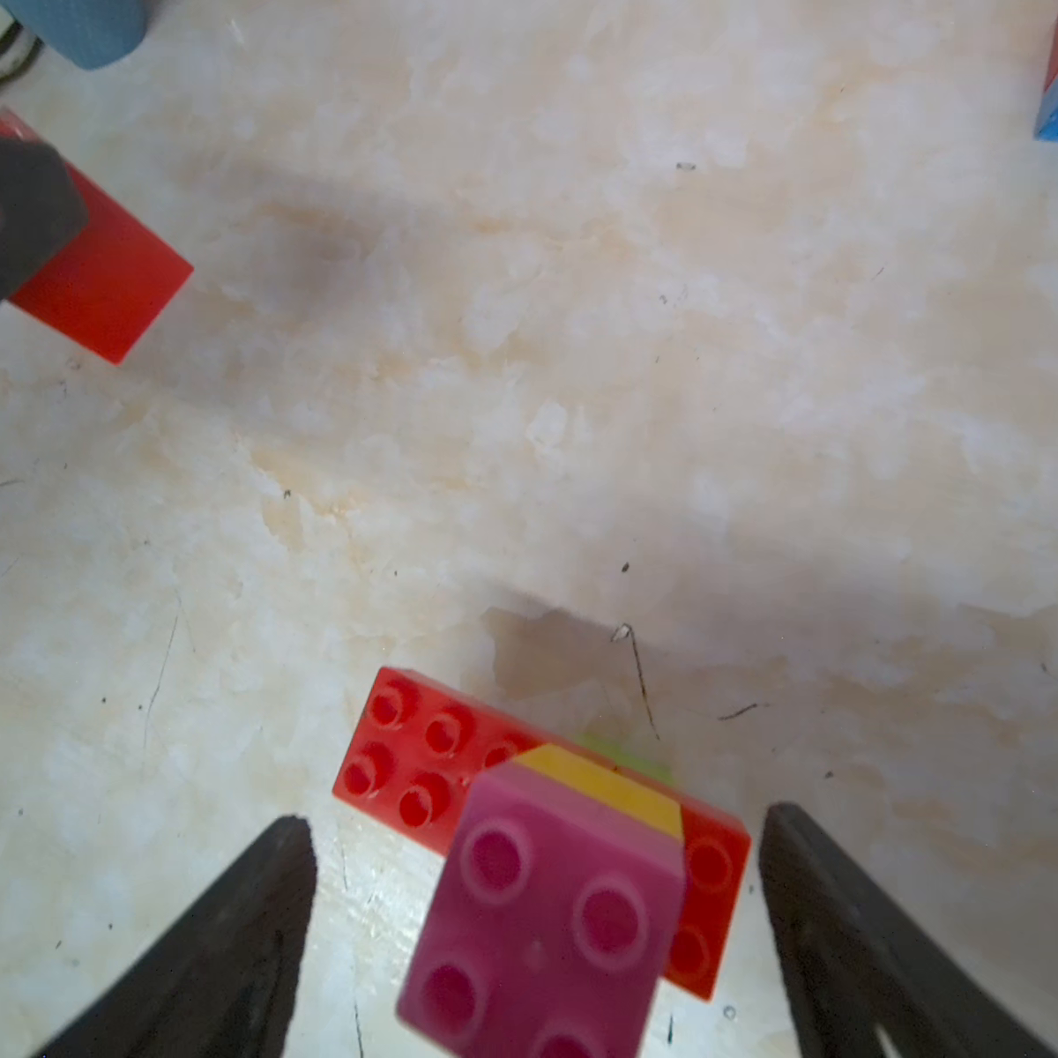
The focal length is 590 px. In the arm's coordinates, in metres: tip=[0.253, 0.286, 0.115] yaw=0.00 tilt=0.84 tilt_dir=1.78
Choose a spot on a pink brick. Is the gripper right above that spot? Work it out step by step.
Pink brick: at (547, 926)
Where the gripper would land: (541, 847)
Error right in the picture: about 0.004 m
Error up in the picture: about -0.006 m
Picture right, in the arm's axes = (cos(yaw), sin(yaw)) = (cos(0.00), sin(0.00)) = (1.000, 0.000)
Picture up, in the arm's axes = (-sin(yaw), cos(yaw)) = (0.000, 1.000)
Move = error right * picture right + error up * picture up = 0.004 * (1.000, 0.000) + (-0.006) * (0.000, 1.000) = (0.004, -0.006) m
New position = tip + move = (0.253, 0.286) + (0.004, -0.006) = (0.257, 0.280) m
Distance to move = sqrt(0.004^2 + (-0.006)^2) = 0.007 m
Lined up (within 0.02 m)? 0.007 < 0.02, so yes
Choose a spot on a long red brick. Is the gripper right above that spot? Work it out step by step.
Long red brick: at (437, 762)
Where the gripper would land: (541, 847)
Error right in the picture: about -0.036 m
Error up in the picture: about 0.011 m
Picture right, in the arm's axes = (cos(yaw), sin(yaw)) = (cos(0.00), sin(0.00)) = (1.000, 0.000)
Picture up, in the arm's axes = (-sin(yaw), cos(yaw)) = (0.000, 1.000)
Move = error right * picture right + error up * picture up = -0.036 * (1.000, 0.000) + 0.011 * (0.000, 1.000) = (-0.036, 0.011) m
New position = tip + move = (0.253, 0.286) + (-0.036, 0.011) = (0.217, 0.297) m
Distance to move = sqrt((-0.036)^2 + 0.011^2) = 0.038 m
Lined up (within 0.02 m)? 0.038 >= 0.02, so no
